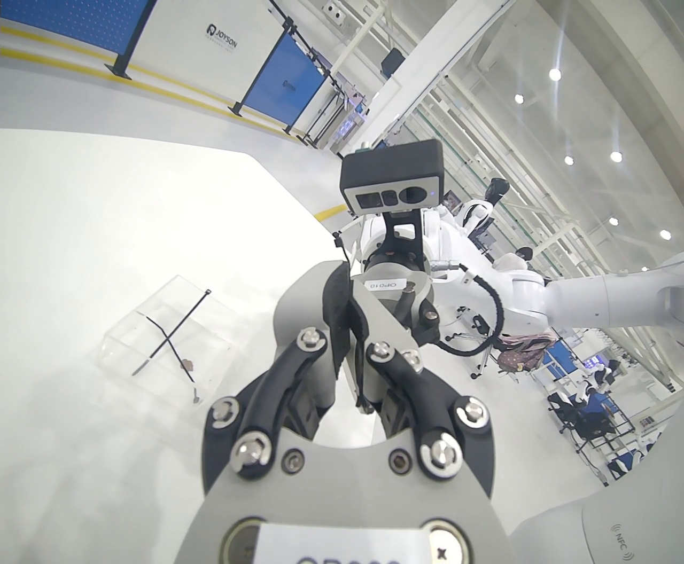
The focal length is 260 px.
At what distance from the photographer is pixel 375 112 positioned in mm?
3635

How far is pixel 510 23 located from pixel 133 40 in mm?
4398

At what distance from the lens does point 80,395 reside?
17.2 centimetres

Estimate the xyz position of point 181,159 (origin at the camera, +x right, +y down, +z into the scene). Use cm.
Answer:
(-31.0, -23.1, 46.6)

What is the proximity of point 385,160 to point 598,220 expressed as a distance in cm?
627.7

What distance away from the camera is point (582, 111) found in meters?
3.453

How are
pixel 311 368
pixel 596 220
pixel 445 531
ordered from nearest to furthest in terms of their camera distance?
pixel 445 531, pixel 311 368, pixel 596 220

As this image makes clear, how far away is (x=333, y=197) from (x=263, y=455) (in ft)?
12.260

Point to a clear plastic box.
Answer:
[142,311]

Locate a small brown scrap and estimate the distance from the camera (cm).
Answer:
(187, 363), 24.2 cm

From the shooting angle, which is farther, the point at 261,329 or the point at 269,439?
the point at 261,329

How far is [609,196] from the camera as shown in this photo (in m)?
4.014

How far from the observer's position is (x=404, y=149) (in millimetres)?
157

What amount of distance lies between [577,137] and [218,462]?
578.7 cm

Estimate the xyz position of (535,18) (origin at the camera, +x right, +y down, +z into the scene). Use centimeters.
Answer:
(237.5, -333.1, 281.0)

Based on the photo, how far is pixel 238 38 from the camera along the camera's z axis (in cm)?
214.9

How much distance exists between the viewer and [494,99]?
416.1 cm

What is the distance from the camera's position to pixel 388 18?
3785mm

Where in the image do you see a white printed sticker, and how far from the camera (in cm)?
(383, 284), 20.3 cm

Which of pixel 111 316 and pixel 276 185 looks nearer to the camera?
pixel 111 316
